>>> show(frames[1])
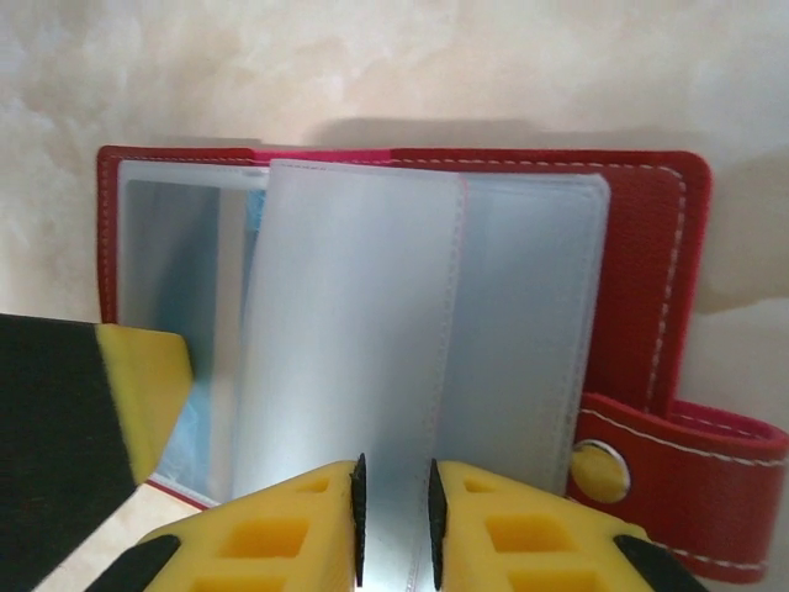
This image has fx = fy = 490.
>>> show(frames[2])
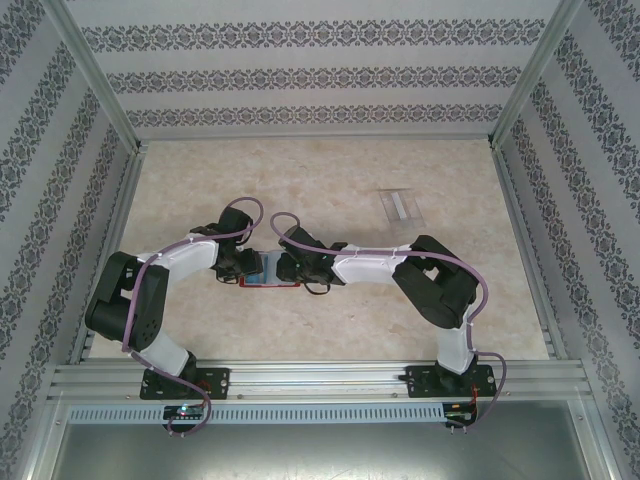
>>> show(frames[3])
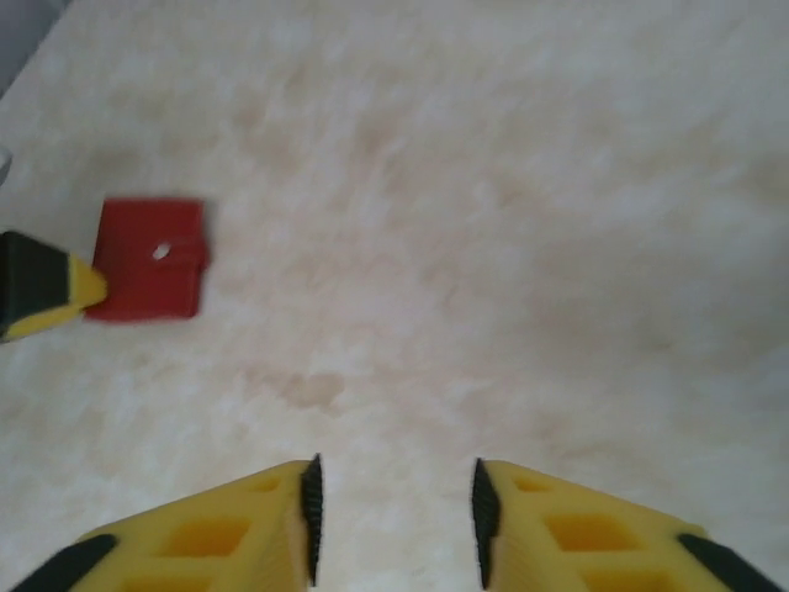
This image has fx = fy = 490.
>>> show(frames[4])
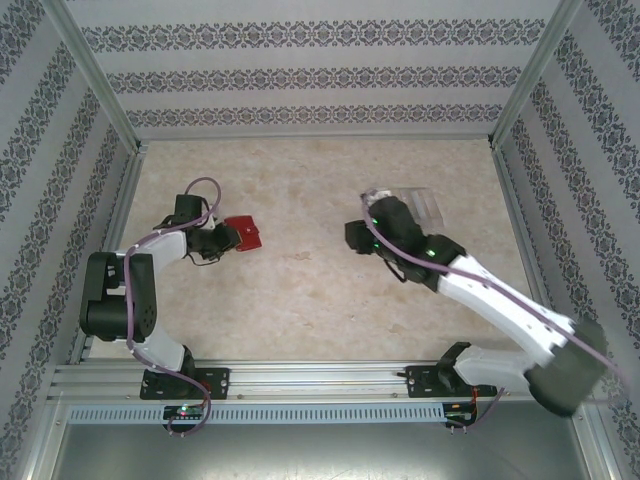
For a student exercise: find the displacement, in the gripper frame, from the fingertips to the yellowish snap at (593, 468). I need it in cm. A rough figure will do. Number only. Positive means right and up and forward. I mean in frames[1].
(3, 1, 0)
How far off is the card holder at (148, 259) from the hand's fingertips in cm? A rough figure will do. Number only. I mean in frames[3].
35
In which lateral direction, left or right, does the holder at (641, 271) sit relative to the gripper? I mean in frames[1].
right
